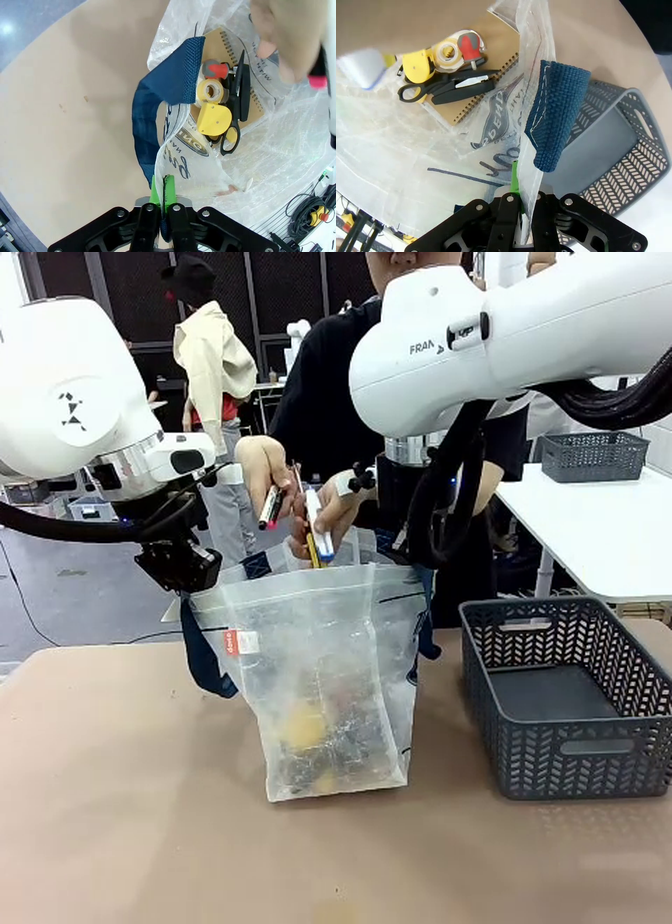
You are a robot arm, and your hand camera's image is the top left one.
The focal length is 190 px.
### If I'm looking through this camera, how far away is pixel (x=104, y=160)? No need to be exact. Don't use digits.
Three hundred sixty-five millimetres.

### In terms of depth, which comes first from the camera: pixel (x=149, y=45) or pixel (x=199, y=221)?
Pixel (x=199, y=221).

### pixel (x=271, y=226) or pixel (x=34, y=62) nearer to camera
Pixel (x=34, y=62).

